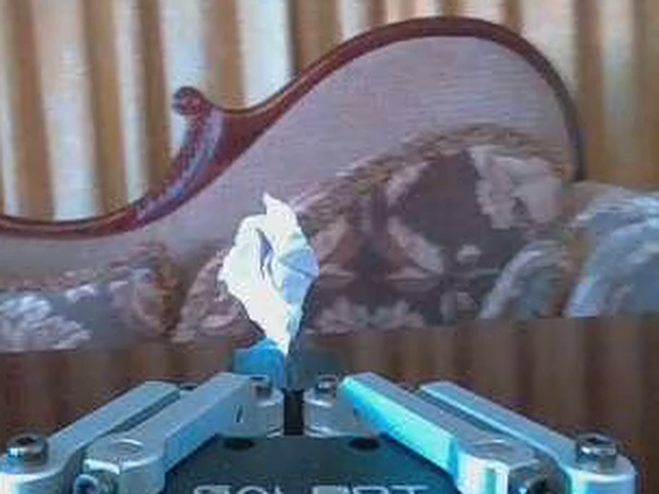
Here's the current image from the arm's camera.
### Where along the depth axis is the spot at (107, 178), counting from the camera (meters)?
2.27

### Guess how far the spot at (53, 157) is from the lens. (Unit: meters)
2.25

### Which one is deeper in the image, the spot at (27, 198) or the spot at (369, 278)?
spot at (27, 198)

### Distance of the spot at (445, 211) from the lens (meters)?
1.52

